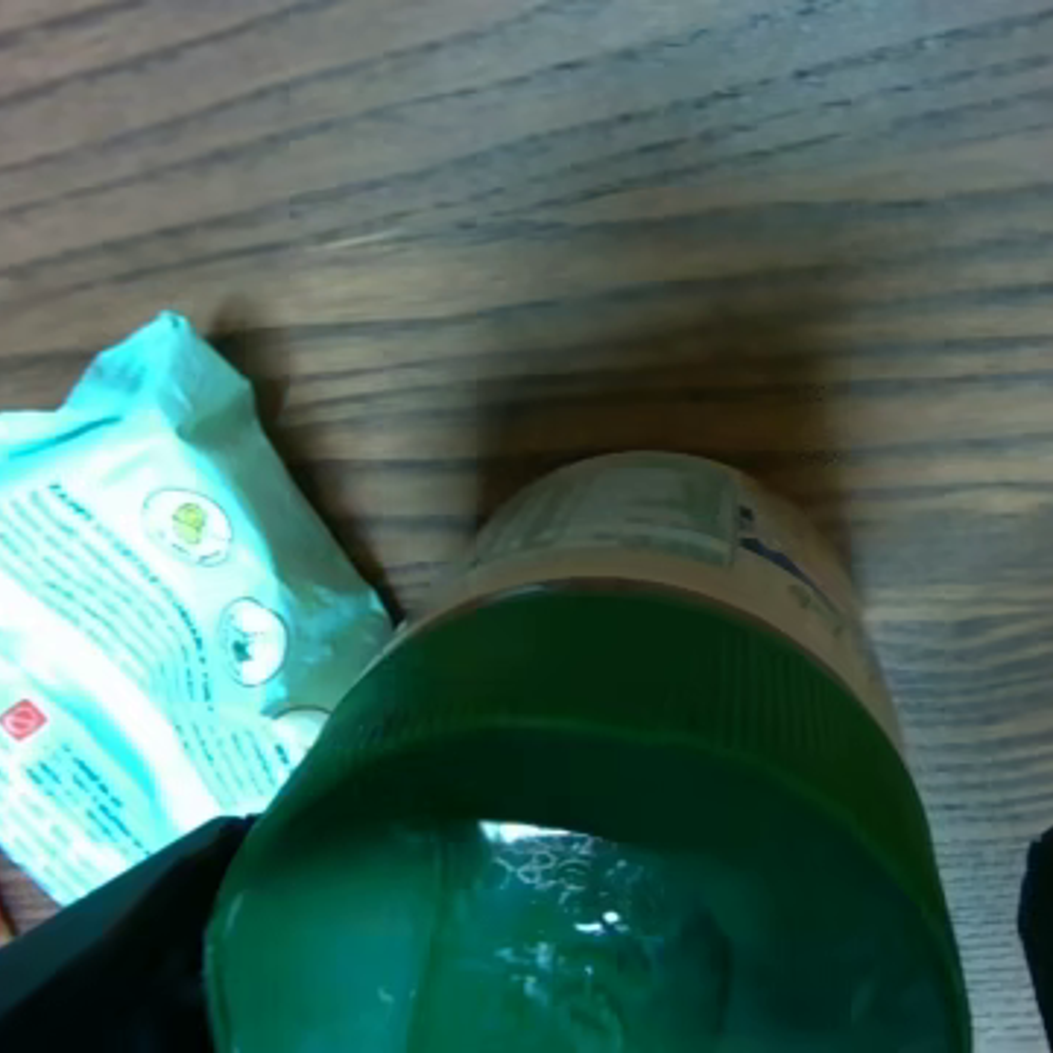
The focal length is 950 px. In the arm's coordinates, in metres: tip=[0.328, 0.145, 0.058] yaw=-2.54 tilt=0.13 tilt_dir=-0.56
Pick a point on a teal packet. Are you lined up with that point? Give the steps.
Teal packet: pixel (95, 604)
Where the gripper would land: (677, 615)
Gap right in the picture ≈ -0.082 m
Gap up in the picture ≈ 0.009 m
Picture right, in the arm's axes = (cos(yaw), sin(yaw)) = (cos(-2.54), sin(-2.54)) = (-0.824, -0.566)
Picture up, in the arm's axes = (-sin(yaw), cos(yaw)) = (0.566, -0.824)
Move = gap right × picture right + gap up × picture up = -0.082 × (-0.824, -0.566) + 0.009 × (0.566, -0.824) = (0.073, 0.039) m
New position = tip + move = (0.328, 0.145) + (0.073, 0.039) = (0.401, 0.184) m
Length of the move = √(0.073² + 0.039²) = 0.083 m
Lined up (within 0.02 m)? 0.083 ≥ 0.02, so no
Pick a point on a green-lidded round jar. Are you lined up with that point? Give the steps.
Green-lidded round jar: pixel (589, 858)
Where the gripper would land: (677, 615)
Gap right in the picture ≈ -0.003 m
Gap up in the picture ≈ 0.020 m (measured parallel to the ground, though from here the point appears below the landing spot)
Picture right, in the arm's axes = (cos(yaw), sin(yaw)) = (cos(-2.54), sin(-2.54)) = (-0.824, -0.566)
Picture up, in the arm's axes = (-sin(yaw), cos(yaw)) = (0.566, -0.824)
Move = gap right × picture right + gap up × picture up = -0.003 × (-0.824, -0.566) + 0.020 × (0.566, -0.824) = (0.014, -0.015) m
New position = tip + move = (0.328, 0.145) + (0.014, -0.015) = (0.342, 0.130) m
Length of the move = √(0.014² + (-0.015)²) = 0.021 m
Lined up (within 0.02 m)? 0.021 ≥ 0.02, so no
